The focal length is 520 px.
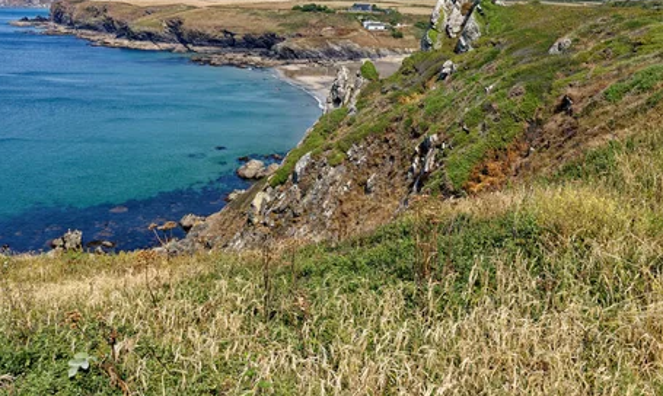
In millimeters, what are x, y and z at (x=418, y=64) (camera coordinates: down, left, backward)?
(-10095, -6569, -39929)

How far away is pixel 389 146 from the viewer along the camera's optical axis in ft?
86.1

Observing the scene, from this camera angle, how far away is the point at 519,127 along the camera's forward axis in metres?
20.7

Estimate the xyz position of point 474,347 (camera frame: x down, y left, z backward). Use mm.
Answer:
(1692, -1611, -6133)

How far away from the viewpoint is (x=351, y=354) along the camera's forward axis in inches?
249

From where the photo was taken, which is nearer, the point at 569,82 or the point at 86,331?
the point at 86,331

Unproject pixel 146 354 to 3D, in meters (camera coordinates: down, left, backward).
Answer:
(1.95, 2.30, -6.45)

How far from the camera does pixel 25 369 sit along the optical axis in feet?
20.3

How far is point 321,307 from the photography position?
7745 mm

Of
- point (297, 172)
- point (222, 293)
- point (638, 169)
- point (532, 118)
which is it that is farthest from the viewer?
point (297, 172)

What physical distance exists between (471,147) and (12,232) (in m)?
31.4

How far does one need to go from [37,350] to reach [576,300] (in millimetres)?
6896

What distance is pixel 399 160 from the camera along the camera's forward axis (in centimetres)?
2501

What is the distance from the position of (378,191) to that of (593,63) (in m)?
11.0

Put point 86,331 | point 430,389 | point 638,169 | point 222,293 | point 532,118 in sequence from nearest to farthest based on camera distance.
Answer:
point 430,389, point 86,331, point 222,293, point 638,169, point 532,118

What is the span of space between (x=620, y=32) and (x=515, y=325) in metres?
26.5

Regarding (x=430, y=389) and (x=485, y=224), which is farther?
(x=485, y=224)

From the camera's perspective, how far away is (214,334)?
6.99m

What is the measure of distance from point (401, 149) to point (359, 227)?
8.86 metres

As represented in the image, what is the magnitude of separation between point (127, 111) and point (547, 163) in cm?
6642

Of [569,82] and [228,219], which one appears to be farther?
[228,219]

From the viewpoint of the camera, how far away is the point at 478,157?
19.7m

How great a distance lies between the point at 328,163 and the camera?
27.1m
